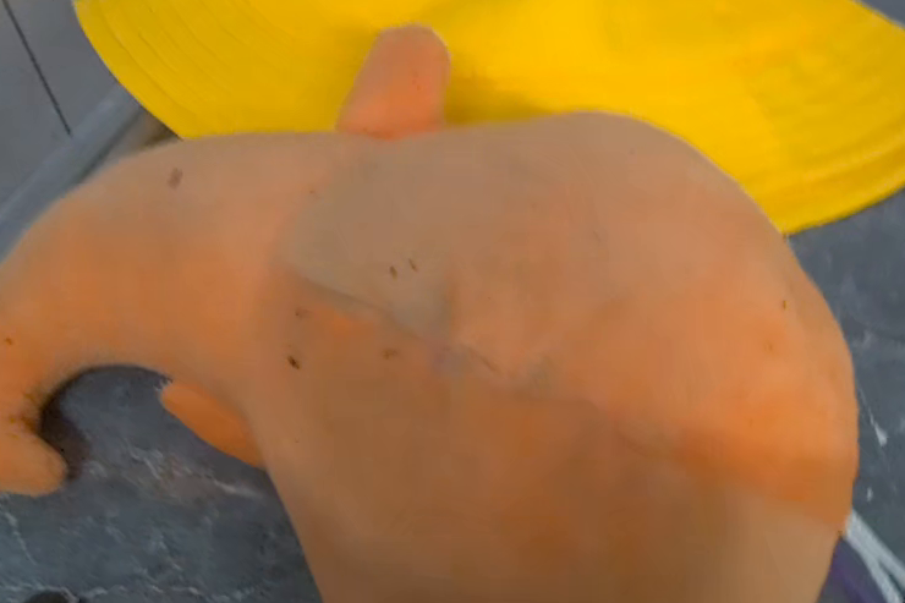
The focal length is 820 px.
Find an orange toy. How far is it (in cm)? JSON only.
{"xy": [522, 393], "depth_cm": 13.0}
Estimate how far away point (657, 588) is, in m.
0.127
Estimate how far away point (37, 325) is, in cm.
19.6
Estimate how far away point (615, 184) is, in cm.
15.5
